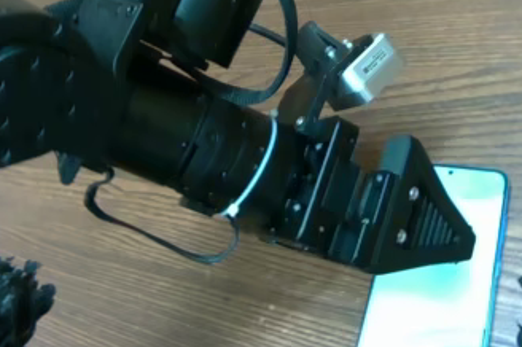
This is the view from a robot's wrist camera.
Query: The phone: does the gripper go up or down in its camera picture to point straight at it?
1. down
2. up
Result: 1. down
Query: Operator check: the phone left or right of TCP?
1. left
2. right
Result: 2. right
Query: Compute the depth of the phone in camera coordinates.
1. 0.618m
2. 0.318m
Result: 2. 0.318m
